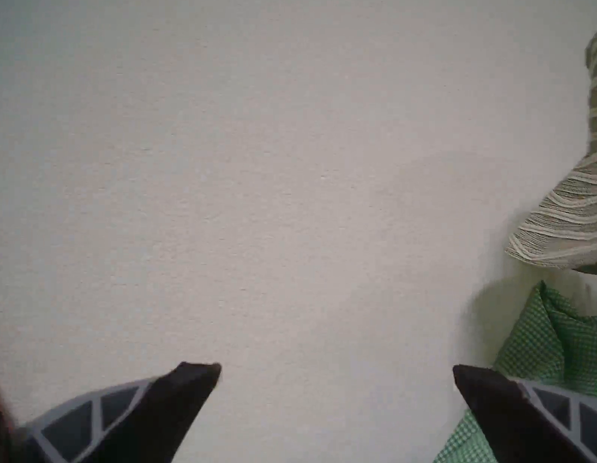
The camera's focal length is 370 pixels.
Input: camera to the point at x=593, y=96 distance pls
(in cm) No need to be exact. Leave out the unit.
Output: 23
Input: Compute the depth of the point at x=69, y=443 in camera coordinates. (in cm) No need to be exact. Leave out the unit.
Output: 7
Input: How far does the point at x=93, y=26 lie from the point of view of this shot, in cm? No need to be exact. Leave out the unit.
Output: 27
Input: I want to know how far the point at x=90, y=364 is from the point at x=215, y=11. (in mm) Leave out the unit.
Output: 298
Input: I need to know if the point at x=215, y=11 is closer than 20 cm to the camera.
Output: no
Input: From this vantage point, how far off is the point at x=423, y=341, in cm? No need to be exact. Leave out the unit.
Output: 37
